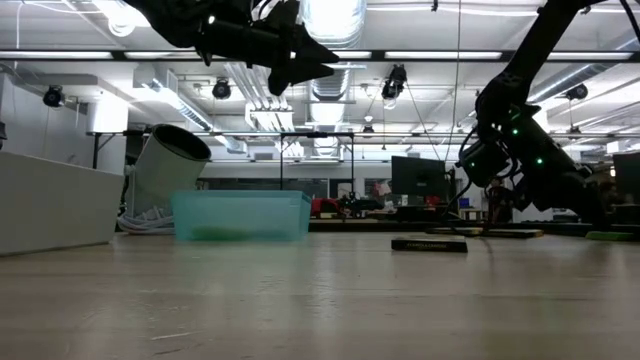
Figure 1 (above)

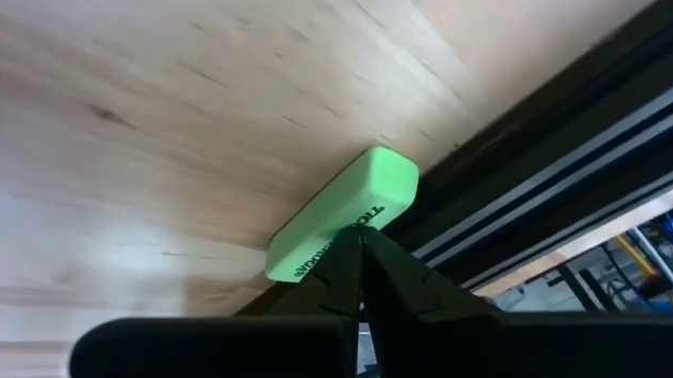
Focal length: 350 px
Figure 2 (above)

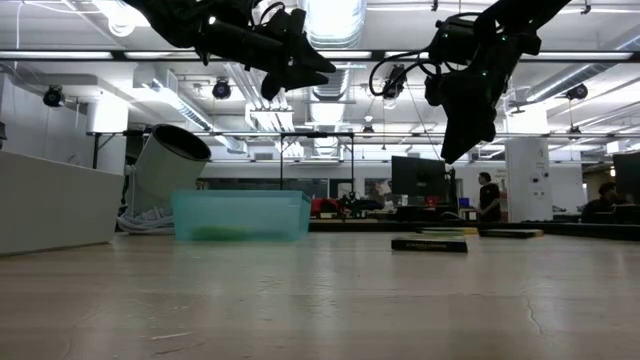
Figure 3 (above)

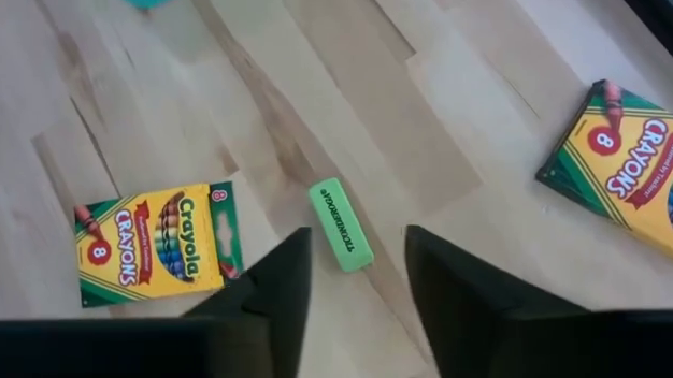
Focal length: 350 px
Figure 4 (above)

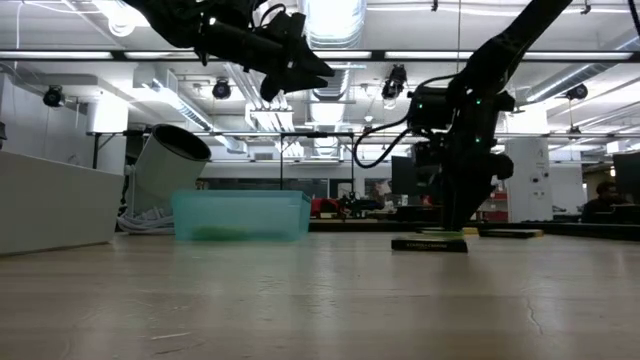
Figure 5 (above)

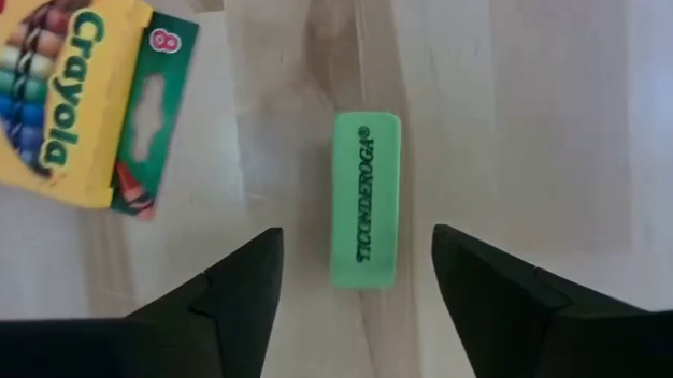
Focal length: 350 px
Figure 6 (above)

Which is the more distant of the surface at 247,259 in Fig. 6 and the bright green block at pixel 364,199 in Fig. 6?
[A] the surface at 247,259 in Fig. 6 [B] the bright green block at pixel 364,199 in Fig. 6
B
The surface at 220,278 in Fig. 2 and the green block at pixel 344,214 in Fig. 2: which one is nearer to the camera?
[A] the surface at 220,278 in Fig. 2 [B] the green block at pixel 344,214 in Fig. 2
B
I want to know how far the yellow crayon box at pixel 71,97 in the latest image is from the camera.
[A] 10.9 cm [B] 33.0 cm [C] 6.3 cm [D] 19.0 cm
A
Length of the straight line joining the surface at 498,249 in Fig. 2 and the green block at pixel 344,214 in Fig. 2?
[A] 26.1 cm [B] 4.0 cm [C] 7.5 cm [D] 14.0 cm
C
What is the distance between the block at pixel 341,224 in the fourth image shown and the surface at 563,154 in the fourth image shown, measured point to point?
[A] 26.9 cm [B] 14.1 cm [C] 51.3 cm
B
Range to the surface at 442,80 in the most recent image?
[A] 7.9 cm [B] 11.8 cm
B
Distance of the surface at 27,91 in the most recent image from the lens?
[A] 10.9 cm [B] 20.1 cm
A
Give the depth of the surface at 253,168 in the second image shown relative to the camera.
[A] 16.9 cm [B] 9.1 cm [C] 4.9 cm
B
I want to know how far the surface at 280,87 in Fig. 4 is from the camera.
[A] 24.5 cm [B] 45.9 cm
A
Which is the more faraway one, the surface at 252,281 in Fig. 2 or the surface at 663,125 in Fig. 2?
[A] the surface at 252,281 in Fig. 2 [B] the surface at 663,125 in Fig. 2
A
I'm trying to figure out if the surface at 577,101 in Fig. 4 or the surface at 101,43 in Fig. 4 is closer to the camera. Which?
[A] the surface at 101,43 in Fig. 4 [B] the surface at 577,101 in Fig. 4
B
